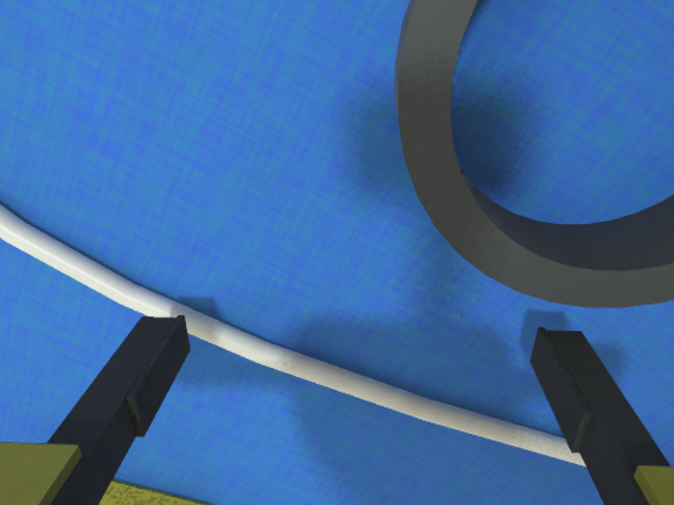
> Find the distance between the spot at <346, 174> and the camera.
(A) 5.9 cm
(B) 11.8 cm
B
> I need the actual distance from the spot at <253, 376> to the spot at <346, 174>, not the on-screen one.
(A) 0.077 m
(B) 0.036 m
A
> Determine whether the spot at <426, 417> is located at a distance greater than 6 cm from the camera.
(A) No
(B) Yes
B
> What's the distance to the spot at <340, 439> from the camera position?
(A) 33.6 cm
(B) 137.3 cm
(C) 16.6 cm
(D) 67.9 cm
C
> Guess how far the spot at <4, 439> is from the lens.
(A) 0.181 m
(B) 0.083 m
A
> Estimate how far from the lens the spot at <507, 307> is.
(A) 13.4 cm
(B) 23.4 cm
A
